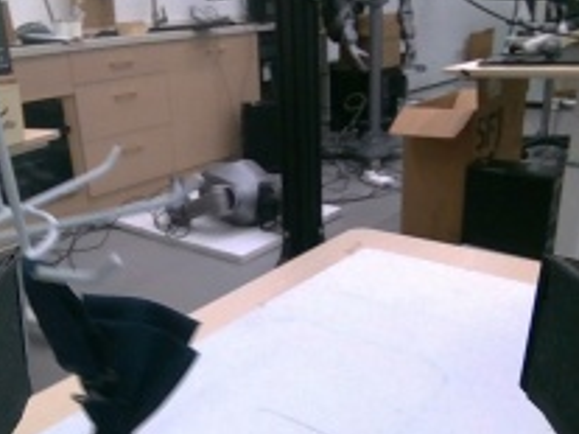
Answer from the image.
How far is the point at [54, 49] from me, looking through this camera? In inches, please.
104.2 inches.

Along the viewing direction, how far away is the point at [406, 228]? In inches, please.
101.1 inches.

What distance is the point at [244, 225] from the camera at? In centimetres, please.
266.8 centimetres.

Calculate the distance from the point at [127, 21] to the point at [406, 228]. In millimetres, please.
1795 millimetres.

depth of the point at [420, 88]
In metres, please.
4.645 metres.

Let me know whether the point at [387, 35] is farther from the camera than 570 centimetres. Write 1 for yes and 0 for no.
0

